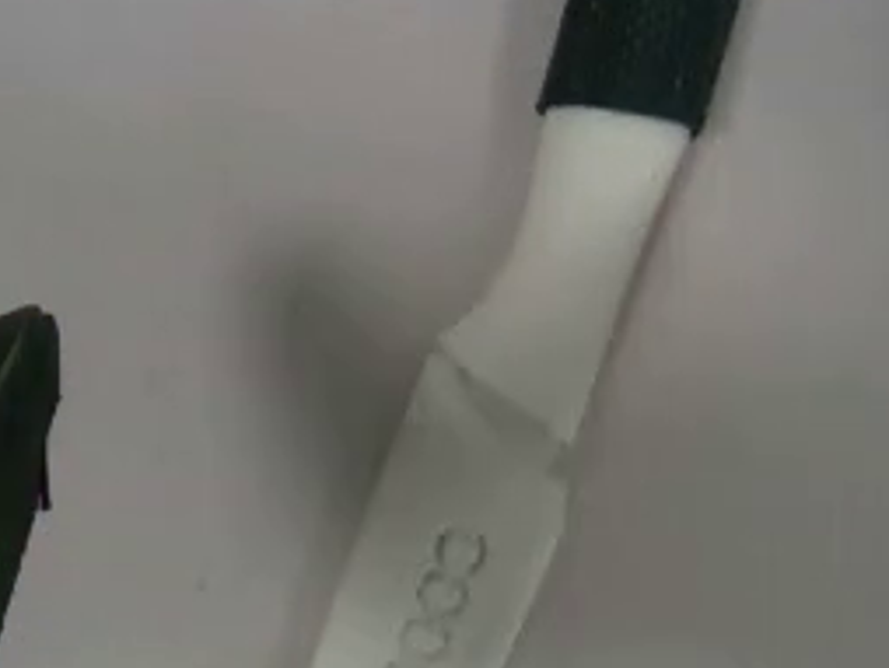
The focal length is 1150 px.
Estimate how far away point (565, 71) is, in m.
0.164
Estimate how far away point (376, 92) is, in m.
0.170
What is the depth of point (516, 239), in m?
0.169
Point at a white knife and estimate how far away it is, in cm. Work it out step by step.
Pixel: (467, 505)
Opposite edges: (441, 342), (589, 398)
Apparent size = sqrt((589 - 441)^2 + (398 - 342)^2) = 158 px
True size ≈ 2.4 cm
Depth = focal length * true size / apparent size = 1150 * 2.4 / 158 = 17.5 cm
